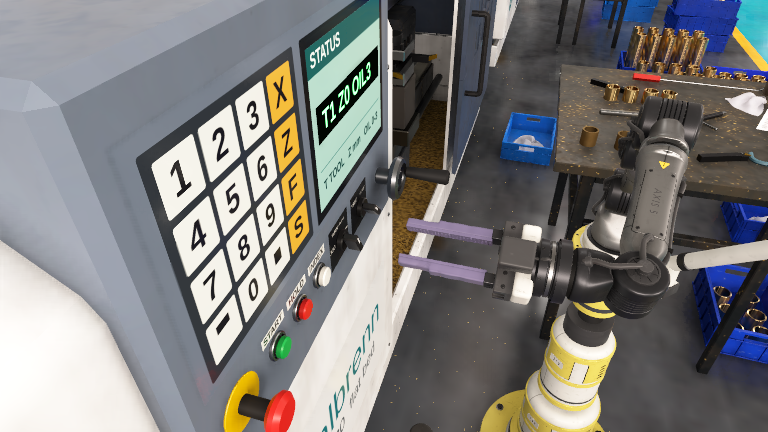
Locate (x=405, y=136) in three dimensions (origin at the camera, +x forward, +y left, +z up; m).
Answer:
(1.587, -0.068, 0.250)

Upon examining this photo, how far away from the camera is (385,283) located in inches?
40.12

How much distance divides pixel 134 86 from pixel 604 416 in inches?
74.68

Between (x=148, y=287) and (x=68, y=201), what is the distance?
0.074 meters

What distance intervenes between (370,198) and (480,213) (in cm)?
205.9

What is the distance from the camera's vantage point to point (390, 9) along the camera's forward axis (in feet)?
7.242

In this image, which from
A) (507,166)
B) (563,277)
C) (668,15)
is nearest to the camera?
(563,277)

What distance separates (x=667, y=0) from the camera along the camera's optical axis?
6.271 metres

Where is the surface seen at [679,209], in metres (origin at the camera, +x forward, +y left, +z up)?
(2.727, -1.595, 0.035)

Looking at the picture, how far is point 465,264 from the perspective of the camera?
2.387m

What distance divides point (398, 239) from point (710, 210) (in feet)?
6.495

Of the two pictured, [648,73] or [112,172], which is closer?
[112,172]

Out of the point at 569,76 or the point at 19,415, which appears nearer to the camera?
the point at 19,415

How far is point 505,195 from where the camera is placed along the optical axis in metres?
2.849

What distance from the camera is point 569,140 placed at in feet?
5.404

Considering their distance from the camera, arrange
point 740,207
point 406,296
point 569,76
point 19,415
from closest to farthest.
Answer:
1. point 19,415
2. point 406,296
3. point 569,76
4. point 740,207

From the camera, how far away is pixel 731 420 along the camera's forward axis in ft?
5.691

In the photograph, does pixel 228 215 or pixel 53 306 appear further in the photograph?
pixel 228 215

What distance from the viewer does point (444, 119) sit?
245.9 centimetres

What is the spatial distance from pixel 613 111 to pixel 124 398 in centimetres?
181.9

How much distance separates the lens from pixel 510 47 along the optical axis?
16.058 ft

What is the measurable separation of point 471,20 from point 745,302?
50.44 inches

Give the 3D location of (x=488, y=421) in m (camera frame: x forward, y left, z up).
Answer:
(1.690, -0.350, -0.687)
